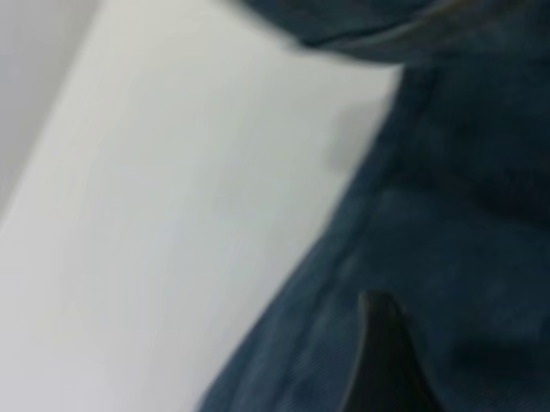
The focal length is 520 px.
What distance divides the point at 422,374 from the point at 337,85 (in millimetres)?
163

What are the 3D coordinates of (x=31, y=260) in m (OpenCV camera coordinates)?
(-0.123, 0.024, 0.261)

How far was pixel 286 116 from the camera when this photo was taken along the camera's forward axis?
0.772 ft

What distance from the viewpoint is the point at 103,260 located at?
0.25 m

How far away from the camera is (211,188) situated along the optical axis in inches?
9.36

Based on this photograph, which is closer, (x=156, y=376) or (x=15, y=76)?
(x=156, y=376)

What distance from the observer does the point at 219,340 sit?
21.2 centimetres

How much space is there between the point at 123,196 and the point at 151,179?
16 millimetres

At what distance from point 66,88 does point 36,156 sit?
42 mm

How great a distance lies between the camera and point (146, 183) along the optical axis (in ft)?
0.83

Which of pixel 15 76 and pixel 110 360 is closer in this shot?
pixel 110 360

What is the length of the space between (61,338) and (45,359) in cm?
1.2

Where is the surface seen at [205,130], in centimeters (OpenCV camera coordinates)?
(-3.5, -3.8, 24.9)

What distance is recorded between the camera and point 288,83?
240 mm

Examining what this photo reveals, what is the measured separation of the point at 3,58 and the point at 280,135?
0.676 feet

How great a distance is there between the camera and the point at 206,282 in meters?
0.22

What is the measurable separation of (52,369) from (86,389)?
0.02m

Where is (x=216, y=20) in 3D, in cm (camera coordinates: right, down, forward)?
(-3.2, -9.7, 26.9)

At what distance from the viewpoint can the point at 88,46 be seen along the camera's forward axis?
0.30 meters

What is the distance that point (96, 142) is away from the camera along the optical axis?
27.1cm
